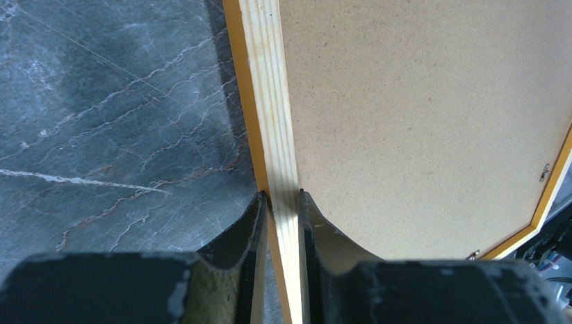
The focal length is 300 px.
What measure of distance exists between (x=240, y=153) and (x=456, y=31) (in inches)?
5.46

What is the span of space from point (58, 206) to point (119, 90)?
0.169 ft

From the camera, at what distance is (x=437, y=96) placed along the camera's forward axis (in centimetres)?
18.3

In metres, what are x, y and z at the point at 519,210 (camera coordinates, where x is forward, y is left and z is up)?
(0.325, -0.256, -0.053)

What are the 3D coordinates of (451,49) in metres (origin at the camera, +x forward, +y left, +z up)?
(0.172, -0.096, 0.065)

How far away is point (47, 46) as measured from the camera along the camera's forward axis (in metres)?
0.095

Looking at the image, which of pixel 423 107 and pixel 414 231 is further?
pixel 414 231

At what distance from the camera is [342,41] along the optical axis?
0.136m

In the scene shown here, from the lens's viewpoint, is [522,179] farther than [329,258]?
Yes

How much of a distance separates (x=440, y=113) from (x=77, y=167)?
0.196m

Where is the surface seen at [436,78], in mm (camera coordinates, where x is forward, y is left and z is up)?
(176, -89, 49)

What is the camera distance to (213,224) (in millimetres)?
154

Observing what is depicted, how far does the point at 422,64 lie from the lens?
166 millimetres

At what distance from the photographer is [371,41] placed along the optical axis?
0.471 feet

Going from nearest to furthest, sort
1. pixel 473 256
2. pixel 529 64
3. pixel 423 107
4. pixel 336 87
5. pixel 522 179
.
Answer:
pixel 336 87 → pixel 423 107 → pixel 529 64 → pixel 522 179 → pixel 473 256

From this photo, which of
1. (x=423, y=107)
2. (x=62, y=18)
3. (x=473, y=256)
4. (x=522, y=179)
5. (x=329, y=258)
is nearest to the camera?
(x=329, y=258)

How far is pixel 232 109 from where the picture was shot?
13.3cm

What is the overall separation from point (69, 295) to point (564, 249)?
0.595 m

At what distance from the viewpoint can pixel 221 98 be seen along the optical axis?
128mm

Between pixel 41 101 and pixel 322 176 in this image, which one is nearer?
pixel 41 101

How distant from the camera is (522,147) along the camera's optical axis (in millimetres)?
265

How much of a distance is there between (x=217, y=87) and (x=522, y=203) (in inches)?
13.80

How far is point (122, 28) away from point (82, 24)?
0.45 inches
